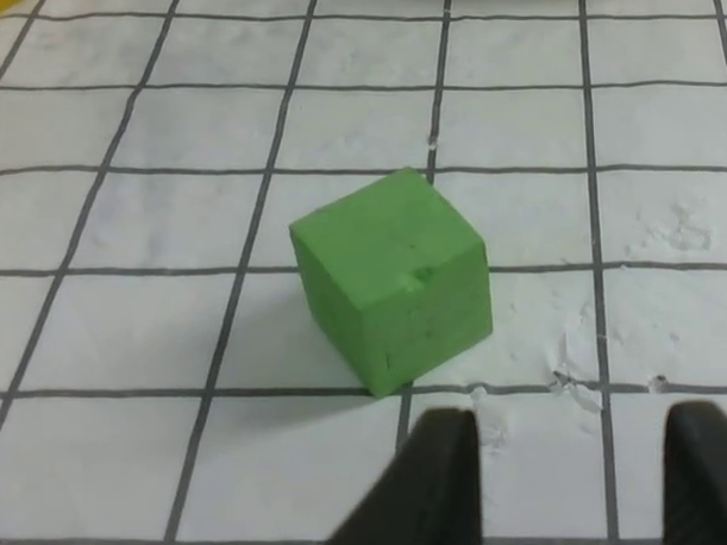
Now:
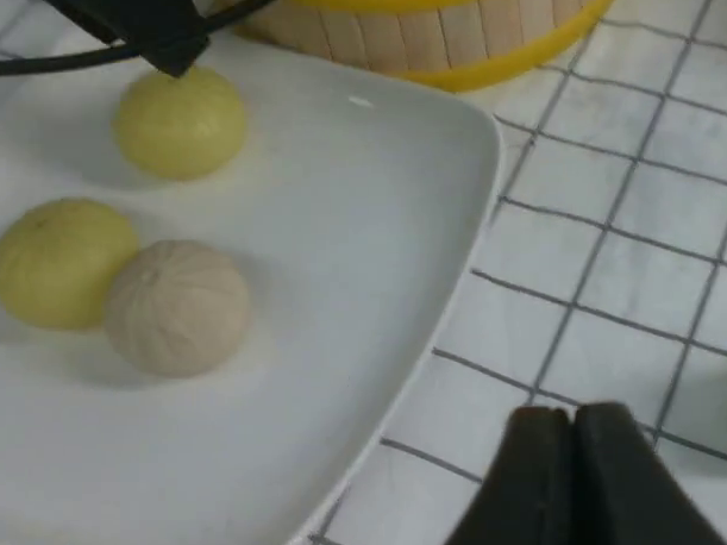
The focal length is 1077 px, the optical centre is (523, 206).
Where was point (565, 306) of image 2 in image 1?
[52, 276]
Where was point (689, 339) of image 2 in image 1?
[241, 267]
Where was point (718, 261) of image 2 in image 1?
[268, 170]
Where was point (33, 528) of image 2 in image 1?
out of view
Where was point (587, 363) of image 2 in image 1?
[92, 337]
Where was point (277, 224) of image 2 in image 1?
out of view
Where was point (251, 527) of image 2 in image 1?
out of view
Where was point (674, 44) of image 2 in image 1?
out of view
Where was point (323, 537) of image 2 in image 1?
out of view
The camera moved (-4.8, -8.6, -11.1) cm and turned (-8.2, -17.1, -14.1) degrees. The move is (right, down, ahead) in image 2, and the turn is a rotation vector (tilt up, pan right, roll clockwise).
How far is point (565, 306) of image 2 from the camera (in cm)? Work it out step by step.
Same point in image 1: (52, 276)
Lens distortion: small
Without the rotation = (52, 276) rotated by (8.2, 17.1, 14.1) degrees = (411, 52)
Shift in y = 52 - 306 = -254 px
Pixels from centre = 52 - 206 = -154 px
Depth = (focal length * move down - pixels from centre * move ahead) / shift = (1077 * (-8.6) - (-154) * (-11.1)) / (-254) = (-9262.2 - 1709.4) / (-254) = -10971.6 / (-254) = 43.2 cm
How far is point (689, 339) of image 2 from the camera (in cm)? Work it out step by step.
Same point in image 1: (241, 267)
Lens distortion: small
Without the rotation = (241, 267) rotated by (8.2, 17.1, 14.1) degrees = (578, 84)
Shift in y = 84 - 339 = -255 px
Pixels from centre = 84 - 206 = -122 px
Depth = (focal length * move down - pixels from centre * move ahead) / shift = (1077 * (-8.6) - (-122) * (-11.1)) / (-255) = (-9262.2 - 1354.2) / (-255) = -10616.4 / (-255) = 41.6 cm
